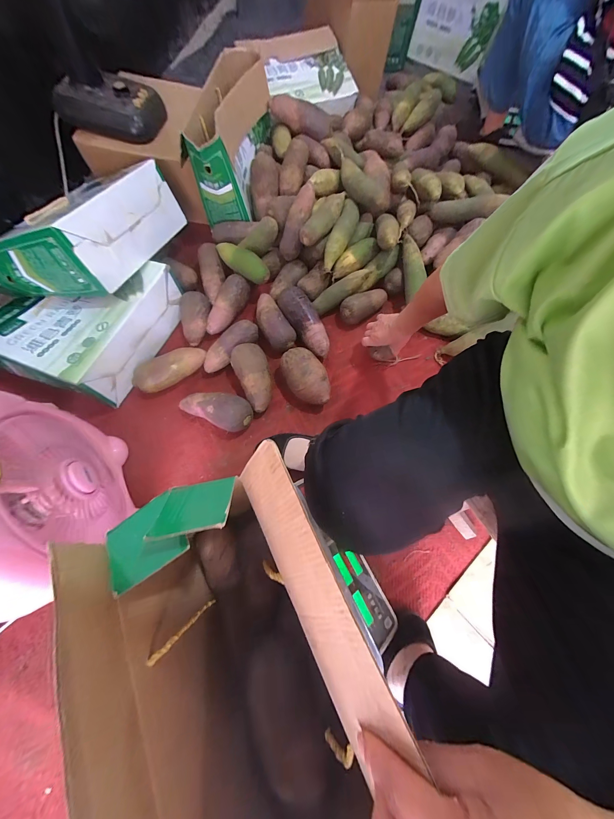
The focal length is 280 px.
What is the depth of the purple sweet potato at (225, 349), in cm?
71.1
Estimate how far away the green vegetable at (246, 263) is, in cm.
74.6
